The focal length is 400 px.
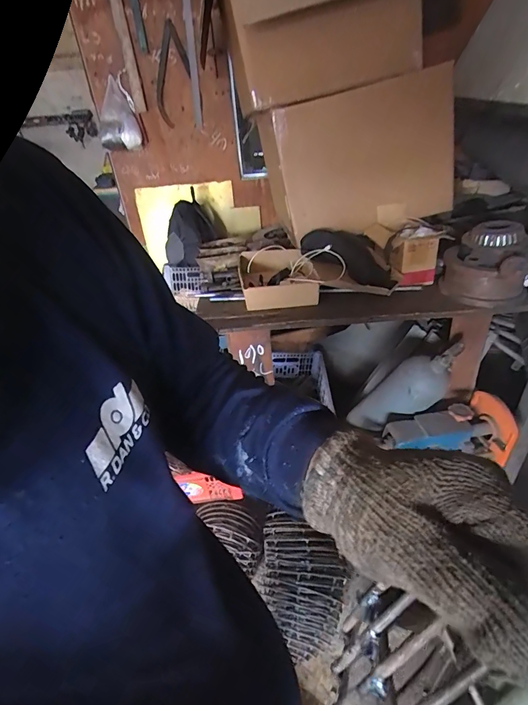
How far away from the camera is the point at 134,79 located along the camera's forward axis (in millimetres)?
1550

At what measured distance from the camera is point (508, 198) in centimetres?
148.1

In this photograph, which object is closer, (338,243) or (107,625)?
(107,625)

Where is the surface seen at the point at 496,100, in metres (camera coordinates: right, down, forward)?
(0.721, -0.781, 1.230)

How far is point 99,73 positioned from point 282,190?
888 millimetres

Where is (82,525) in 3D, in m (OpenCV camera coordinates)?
(-0.081, 0.077, 0.176)

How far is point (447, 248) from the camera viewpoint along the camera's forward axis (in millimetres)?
1181

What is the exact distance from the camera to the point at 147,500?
21.5 cm

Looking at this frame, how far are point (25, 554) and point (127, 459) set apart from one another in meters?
0.06

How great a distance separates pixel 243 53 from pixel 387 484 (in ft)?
3.92

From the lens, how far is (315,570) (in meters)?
1.11

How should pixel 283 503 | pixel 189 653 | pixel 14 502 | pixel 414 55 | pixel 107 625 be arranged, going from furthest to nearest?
pixel 414 55
pixel 283 503
pixel 189 653
pixel 107 625
pixel 14 502

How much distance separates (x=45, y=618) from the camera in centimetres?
16.2

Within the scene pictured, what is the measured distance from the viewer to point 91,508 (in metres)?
0.18

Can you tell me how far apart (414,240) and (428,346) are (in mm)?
397

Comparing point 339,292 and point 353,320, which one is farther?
point 339,292

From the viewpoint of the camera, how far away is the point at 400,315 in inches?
41.25

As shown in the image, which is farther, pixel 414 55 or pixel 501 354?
pixel 501 354

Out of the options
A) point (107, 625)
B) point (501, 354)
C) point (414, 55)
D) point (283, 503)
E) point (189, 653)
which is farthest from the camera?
point (501, 354)

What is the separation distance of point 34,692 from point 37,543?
0.183 ft

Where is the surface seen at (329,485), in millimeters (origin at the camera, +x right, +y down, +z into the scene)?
(37, 76, 226)

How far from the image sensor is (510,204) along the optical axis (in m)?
1.49

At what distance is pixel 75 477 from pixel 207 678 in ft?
0.46
